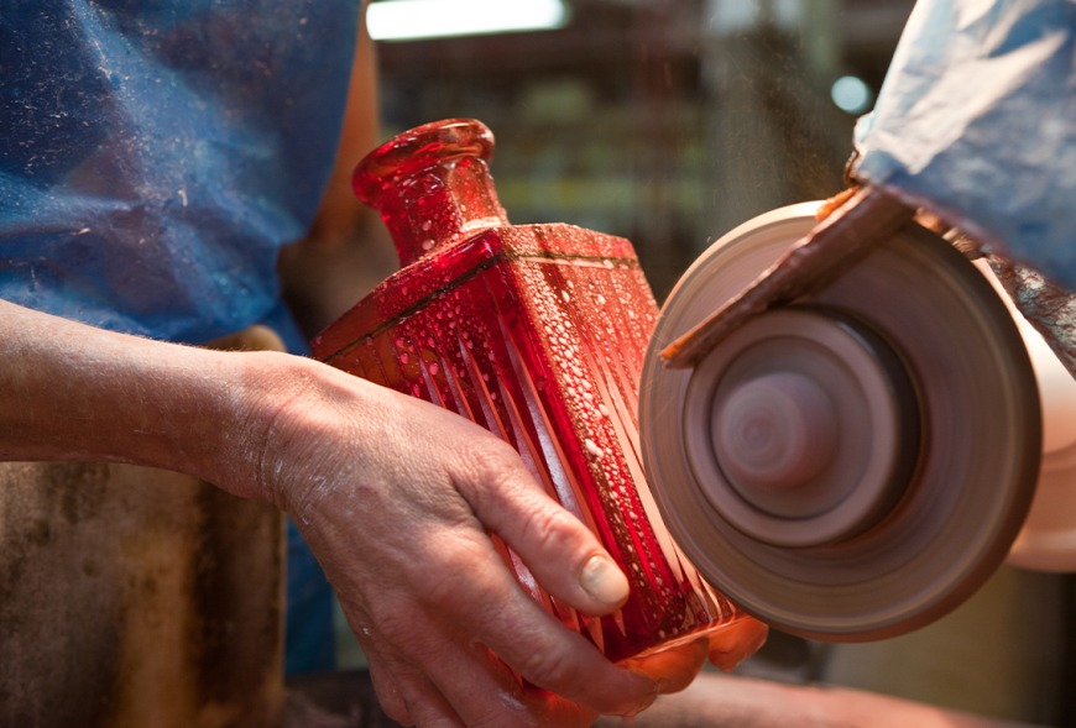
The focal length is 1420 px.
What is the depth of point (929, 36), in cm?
41.8
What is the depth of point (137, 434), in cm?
51.6
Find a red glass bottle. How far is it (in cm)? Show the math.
Position in the image: (525, 361)
Edge pixels: (395, 139), (688, 632)
Apparent size = √((688 − 395)² + (632 − 139)²) = 573 px
Physical size ≈ 20.5 cm
Depth = focal length × physical size / apparent size = 1420 × 20.5 / 573 = 50.8 cm
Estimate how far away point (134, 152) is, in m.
0.602
